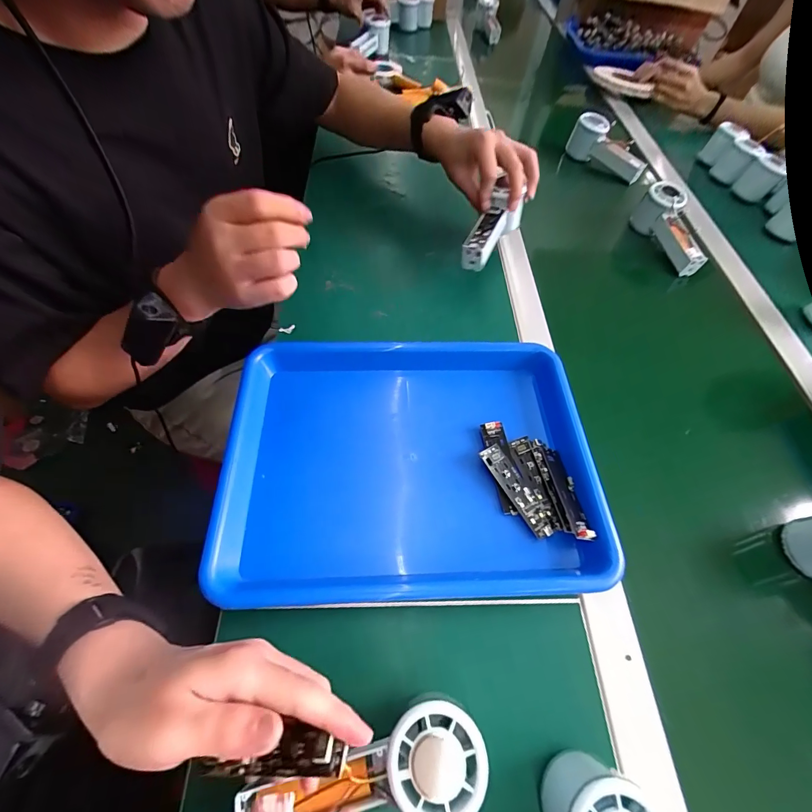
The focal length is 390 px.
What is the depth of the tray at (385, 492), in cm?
37.1
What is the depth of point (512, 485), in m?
0.357
